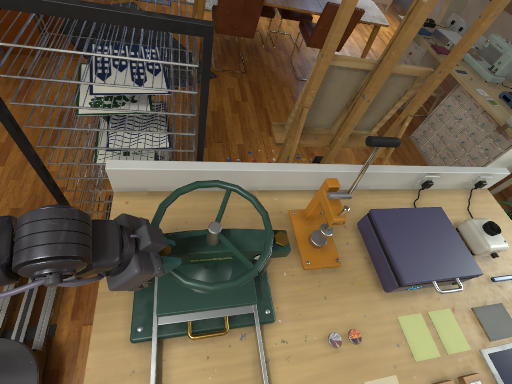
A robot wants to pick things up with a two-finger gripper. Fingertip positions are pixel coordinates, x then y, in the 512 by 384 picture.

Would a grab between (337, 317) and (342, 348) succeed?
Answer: No

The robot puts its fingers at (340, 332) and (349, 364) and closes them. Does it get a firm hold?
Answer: No

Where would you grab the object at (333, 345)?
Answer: [[332, 327], [336, 353]]

